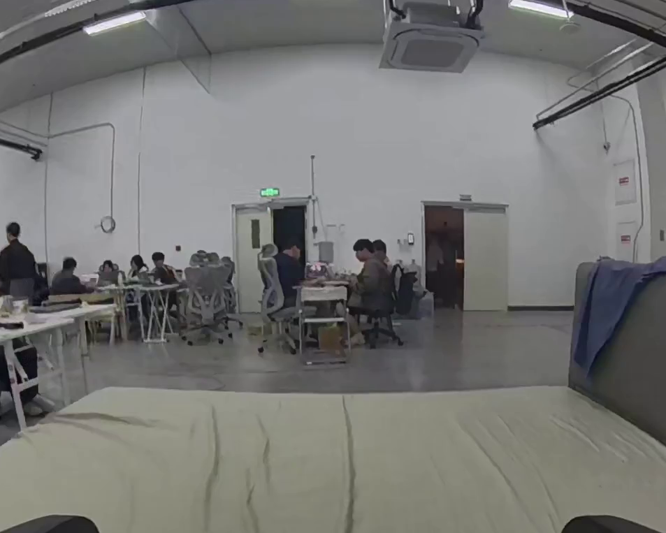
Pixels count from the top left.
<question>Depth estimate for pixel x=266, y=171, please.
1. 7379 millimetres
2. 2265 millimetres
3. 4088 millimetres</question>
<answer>1.</answer>
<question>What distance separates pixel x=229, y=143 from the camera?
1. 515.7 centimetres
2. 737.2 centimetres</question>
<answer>2.</answer>
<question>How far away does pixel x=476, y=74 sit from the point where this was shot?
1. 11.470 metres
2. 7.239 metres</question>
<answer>2.</answer>
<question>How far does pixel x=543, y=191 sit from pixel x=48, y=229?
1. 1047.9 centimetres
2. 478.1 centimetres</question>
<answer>1.</answer>
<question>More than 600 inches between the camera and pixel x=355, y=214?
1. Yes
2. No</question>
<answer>2.</answer>
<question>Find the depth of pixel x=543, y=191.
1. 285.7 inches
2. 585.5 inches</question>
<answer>1.</answer>
